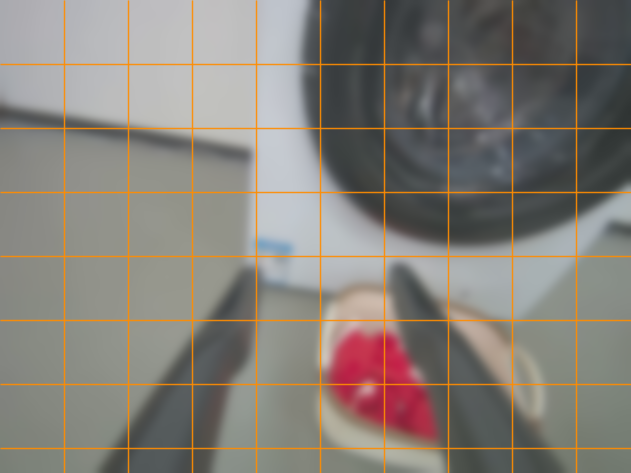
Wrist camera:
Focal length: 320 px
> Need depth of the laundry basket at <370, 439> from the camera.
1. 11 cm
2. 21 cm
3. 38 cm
3
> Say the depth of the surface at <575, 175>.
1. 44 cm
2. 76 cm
1
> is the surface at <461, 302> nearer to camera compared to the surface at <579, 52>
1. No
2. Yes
1
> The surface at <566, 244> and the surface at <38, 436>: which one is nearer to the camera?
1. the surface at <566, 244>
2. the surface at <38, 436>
2
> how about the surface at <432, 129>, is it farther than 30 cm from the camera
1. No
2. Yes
2
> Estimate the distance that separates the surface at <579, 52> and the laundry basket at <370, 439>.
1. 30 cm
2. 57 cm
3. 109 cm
2
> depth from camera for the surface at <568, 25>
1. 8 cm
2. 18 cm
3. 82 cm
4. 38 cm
4
